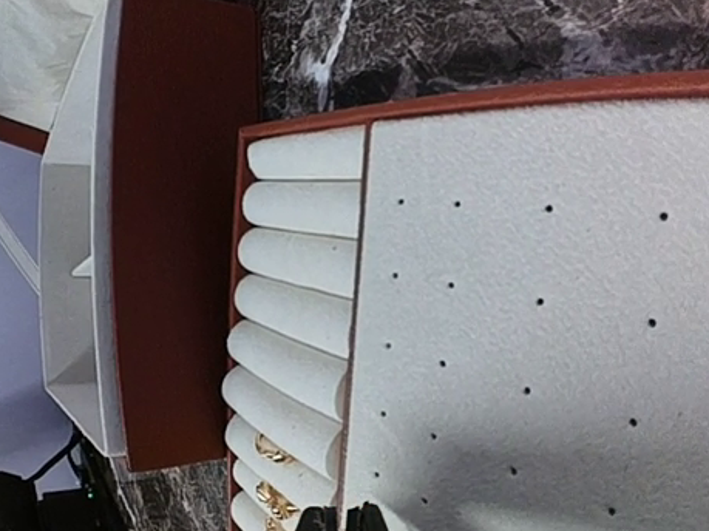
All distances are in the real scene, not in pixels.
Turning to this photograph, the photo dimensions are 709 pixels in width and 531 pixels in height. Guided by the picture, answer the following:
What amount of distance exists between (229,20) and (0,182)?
19.45 inches

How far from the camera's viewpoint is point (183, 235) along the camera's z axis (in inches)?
6.64

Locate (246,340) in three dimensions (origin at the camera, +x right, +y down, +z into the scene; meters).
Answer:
(-0.032, 0.022, 0.153)

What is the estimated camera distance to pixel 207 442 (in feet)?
0.541

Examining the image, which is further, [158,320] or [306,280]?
[158,320]

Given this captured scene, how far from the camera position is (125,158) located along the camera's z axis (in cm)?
15.9

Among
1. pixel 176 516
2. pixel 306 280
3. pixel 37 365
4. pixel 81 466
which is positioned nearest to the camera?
pixel 306 280

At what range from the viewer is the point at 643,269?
65 millimetres

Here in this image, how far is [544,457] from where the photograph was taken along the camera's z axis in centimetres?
7.7

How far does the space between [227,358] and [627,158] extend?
13.6 centimetres

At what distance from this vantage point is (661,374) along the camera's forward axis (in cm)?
6.3

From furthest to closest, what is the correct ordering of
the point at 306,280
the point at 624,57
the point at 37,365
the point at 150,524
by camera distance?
the point at 37,365 → the point at 150,524 → the point at 306,280 → the point at 624,57

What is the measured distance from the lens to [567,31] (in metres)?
0.095

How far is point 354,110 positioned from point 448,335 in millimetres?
54

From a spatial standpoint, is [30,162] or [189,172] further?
[30,162]

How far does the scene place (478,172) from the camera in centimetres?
8.8

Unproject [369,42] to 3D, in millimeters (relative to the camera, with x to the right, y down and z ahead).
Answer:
(5, -65, 144)

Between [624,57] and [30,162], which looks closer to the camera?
[624,57]

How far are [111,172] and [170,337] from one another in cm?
5.7

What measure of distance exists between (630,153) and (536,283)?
2.5 cm

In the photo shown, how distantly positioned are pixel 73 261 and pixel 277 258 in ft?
0.857

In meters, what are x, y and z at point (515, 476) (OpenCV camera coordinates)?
(0.027, 0.035, 0.081)

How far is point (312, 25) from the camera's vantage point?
16.7 centimetres
